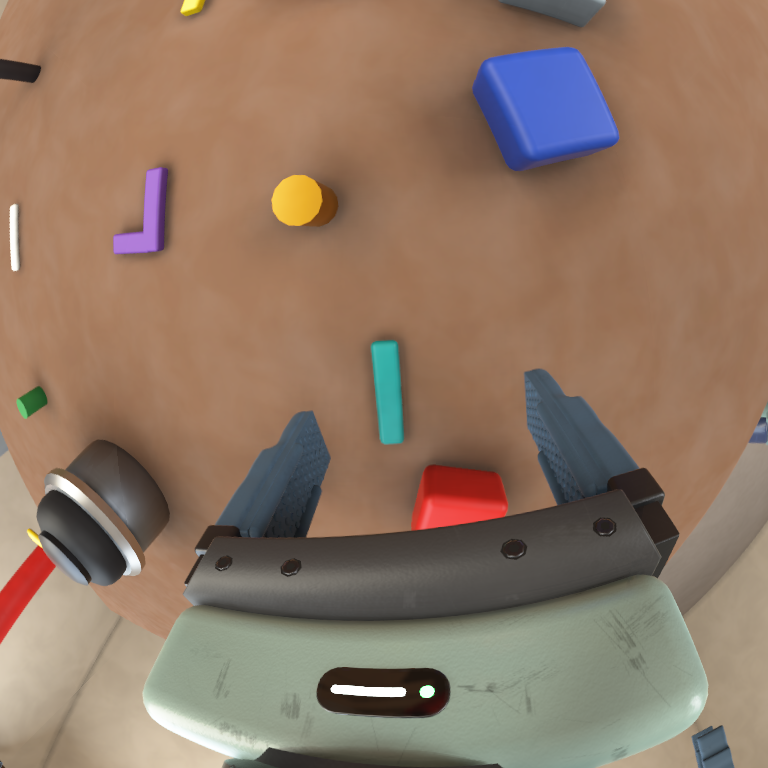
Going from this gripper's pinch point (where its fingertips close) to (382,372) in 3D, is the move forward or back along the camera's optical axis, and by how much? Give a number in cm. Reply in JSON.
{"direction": "forward", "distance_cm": 2.5}

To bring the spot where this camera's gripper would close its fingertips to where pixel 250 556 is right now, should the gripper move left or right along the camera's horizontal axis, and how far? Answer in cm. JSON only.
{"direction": "left", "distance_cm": 4.6}

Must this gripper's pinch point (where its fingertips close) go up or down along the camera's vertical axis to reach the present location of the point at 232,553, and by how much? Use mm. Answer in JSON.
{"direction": "down", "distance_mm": 23}

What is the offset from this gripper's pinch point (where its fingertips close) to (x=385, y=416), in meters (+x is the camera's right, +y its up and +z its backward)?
(-0.016, -0.002, -0.036)

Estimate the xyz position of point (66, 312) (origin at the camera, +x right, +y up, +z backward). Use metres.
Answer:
(-0.251, 0.057, -0.185)

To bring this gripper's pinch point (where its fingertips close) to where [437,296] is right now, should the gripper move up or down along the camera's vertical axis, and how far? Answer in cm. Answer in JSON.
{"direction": "up", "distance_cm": 5.8}

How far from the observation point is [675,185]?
11.9cm

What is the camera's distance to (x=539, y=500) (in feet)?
0.696

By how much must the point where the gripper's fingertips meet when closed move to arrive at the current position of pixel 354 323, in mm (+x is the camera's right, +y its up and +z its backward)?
(-32, 46, -22)

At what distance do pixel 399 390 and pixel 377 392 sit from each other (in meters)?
0.012

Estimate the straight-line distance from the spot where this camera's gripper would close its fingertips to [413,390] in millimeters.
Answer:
36

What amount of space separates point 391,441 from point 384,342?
5.8cm

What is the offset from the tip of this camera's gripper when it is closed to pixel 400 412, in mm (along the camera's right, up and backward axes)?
(-8, 0, -35)

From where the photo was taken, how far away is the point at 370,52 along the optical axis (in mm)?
112

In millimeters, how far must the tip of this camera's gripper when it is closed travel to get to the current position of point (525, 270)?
89

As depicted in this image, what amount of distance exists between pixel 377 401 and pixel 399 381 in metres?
0.017

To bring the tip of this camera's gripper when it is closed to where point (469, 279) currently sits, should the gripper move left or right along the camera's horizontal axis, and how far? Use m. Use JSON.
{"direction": "right", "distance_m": 0.025}

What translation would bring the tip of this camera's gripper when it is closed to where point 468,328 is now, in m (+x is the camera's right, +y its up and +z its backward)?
(0.026, 0.044, -0.017)

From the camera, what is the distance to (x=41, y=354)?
20.6 cm

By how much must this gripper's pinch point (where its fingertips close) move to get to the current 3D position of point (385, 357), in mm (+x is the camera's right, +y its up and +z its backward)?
(-16, 29, -21)
